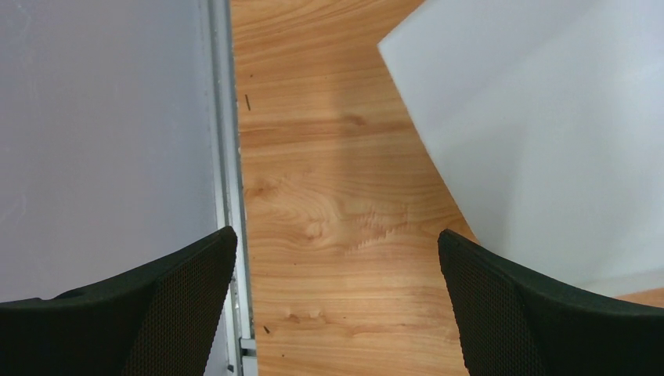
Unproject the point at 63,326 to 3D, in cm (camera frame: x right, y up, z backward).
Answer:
(-4.7, -2.3, -5.7)

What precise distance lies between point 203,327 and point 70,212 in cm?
18.4

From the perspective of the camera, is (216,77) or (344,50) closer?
(344,50)

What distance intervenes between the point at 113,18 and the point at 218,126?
0.422ft

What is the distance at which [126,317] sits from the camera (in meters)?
0.07

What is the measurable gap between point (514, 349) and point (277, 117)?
10.33 inches

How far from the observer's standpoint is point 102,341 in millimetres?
66

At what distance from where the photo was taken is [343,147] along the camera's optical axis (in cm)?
28.8

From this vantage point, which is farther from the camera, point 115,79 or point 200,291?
point 115,79

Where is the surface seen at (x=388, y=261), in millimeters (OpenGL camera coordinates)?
(42, -58, -281)

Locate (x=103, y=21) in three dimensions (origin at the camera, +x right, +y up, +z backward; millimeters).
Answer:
(-183, 133, -261)

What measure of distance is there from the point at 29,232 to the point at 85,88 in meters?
0.11

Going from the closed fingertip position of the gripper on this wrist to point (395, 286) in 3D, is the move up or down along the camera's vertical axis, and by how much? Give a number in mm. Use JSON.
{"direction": "down", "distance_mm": 60}

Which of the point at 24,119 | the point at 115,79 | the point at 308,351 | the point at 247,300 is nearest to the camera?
the point at 24,119

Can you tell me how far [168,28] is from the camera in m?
0.33

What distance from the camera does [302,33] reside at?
11.55 inches

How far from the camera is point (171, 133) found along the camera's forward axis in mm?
324

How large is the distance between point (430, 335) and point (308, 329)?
4.15 inches

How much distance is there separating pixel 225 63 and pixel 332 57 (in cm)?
11.8

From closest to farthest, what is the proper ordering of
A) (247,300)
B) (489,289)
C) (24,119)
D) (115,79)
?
(489,289)
(24,119)
(115,79)
(247,300)

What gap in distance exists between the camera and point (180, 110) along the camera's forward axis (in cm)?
33.7

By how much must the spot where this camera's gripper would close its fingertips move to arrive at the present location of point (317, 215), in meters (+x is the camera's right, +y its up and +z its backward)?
(-0.017, -0.002, -0.147)

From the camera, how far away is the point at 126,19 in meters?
0.28

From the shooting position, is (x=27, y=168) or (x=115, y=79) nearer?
(x=27, y=168)

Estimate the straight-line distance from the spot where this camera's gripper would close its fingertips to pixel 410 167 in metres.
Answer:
0.14

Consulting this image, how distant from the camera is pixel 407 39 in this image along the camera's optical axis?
169 mm

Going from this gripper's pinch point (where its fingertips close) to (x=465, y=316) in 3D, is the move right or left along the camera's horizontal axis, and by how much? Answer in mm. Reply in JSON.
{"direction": "right", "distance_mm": 45}
